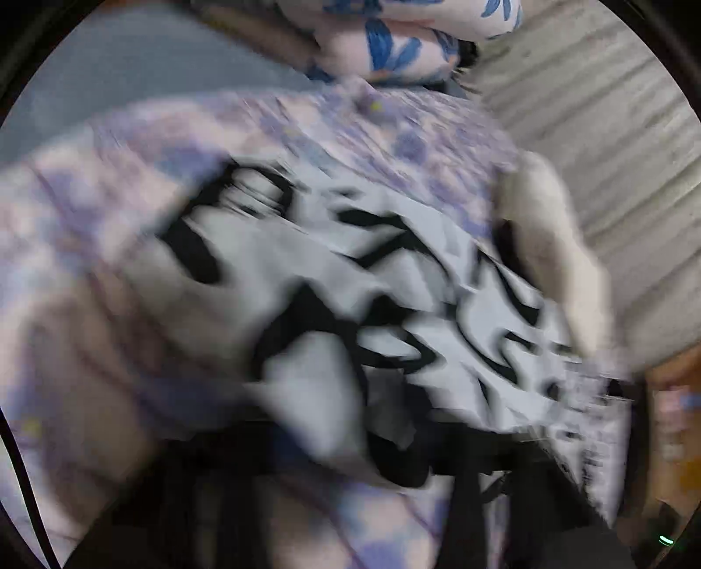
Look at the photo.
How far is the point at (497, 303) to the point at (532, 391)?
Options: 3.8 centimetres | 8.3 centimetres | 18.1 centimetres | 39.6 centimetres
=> 8.3 centimetres
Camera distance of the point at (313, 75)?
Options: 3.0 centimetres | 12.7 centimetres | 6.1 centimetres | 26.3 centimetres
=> 26.3 centimetres
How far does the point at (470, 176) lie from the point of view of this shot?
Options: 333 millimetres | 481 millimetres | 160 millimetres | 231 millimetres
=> 333 millimetres
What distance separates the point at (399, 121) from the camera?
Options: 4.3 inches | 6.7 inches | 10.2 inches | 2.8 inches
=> 10.2 inches
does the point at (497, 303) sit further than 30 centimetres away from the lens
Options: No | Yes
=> No
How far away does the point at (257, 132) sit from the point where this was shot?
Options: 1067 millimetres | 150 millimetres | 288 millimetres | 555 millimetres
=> 150 millimetres
